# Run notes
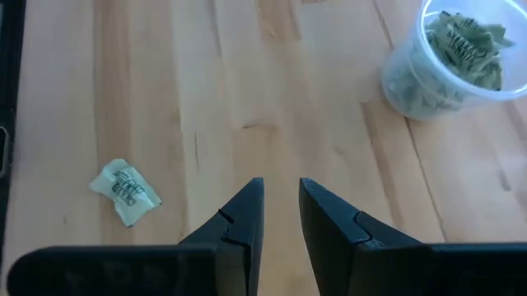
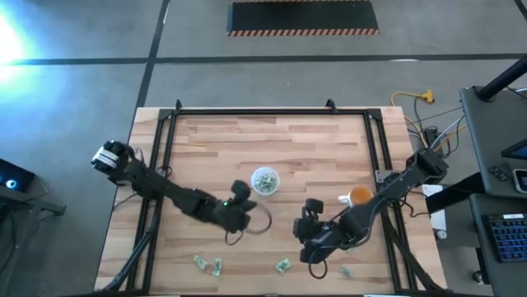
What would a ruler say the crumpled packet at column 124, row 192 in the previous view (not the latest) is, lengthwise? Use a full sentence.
Measured along its longest side, the crumpled packet at column 124, row 192 in the previous view (not the latest) is about 5.1 cm.
